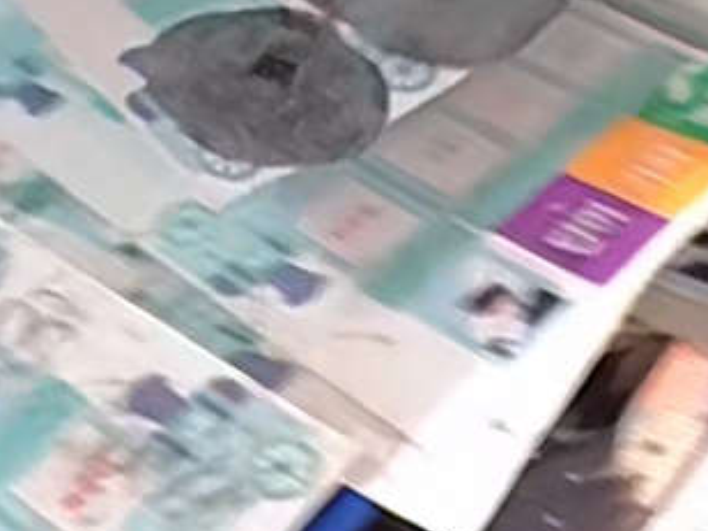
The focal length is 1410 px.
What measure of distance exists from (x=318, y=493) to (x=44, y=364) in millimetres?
195

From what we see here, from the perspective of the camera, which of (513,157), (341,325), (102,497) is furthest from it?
(513,157)

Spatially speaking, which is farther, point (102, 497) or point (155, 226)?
point (155, 226)

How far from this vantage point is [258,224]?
922 millimetres

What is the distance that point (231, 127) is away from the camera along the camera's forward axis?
0.866m

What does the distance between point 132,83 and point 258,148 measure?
0.291ft

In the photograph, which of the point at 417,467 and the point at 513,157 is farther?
the point at 513,157

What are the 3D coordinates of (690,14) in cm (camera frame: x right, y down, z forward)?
(24.3, -18.3, 106.1)

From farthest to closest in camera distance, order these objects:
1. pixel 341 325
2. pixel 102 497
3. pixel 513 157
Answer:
pixel 513 157, pixel 341 325, pixel 102 497

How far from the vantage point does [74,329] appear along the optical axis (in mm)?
860

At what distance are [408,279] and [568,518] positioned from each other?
0.172 metres

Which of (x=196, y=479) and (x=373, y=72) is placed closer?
(x=196, y=479)

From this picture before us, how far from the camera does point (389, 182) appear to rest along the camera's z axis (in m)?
0.901

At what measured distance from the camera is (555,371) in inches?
32.73

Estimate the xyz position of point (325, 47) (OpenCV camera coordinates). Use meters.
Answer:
(-0.019, -0.143, 0.927)

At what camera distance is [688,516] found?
961 millimetres

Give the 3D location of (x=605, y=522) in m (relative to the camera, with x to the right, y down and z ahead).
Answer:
(0.146, 0.151, 0.857)

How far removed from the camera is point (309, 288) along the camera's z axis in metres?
0.889

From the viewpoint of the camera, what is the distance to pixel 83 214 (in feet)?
3.052

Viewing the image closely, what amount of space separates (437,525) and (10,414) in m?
0.254

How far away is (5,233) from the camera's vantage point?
2.979ft

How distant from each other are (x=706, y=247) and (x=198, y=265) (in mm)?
437

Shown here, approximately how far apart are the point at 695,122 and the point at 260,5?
1.009ft
